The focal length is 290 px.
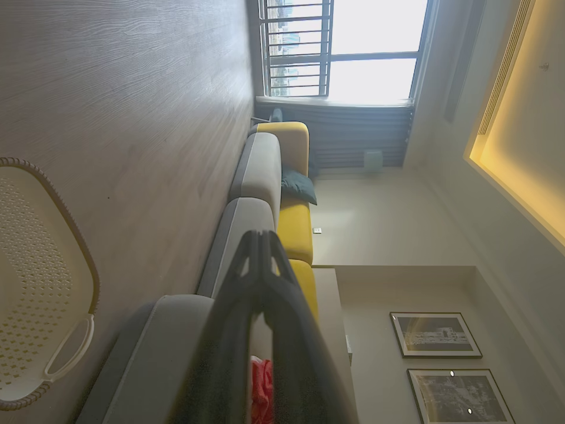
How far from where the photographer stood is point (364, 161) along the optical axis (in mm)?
4037

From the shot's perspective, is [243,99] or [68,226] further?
[243,99]

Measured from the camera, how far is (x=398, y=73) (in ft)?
13.18

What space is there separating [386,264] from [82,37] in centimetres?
261.6

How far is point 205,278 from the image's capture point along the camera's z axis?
142.4cm

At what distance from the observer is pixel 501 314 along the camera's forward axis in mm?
2353

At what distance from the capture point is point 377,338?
2.35 meters

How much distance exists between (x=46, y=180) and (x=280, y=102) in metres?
3.56

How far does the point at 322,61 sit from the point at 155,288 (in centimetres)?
367.7

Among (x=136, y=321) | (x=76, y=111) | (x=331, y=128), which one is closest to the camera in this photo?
(x=76, y=111)

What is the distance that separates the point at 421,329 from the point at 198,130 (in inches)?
90.52

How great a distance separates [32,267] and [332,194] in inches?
131.05

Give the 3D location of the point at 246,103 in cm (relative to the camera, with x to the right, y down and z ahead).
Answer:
(-38.4, -114.3, 297.2)

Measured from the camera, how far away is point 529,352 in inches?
82.13

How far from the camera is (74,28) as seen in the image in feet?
2.01

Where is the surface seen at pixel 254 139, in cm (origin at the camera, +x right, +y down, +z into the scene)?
(-27.8, -69.9, 273.7)

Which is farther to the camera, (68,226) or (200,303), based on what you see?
(200,303)

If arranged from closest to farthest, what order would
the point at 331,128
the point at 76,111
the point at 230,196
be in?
1. the point at 76,111
2. the point at 230,196
3. the point at 331,128

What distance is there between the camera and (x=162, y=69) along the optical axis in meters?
1.07

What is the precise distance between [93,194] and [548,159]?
3.32 m

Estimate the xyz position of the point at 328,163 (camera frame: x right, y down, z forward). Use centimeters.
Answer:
(64.8, -70.1, 413.4)

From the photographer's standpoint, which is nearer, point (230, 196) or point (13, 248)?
point (13, 248)

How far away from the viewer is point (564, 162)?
7.747 ft
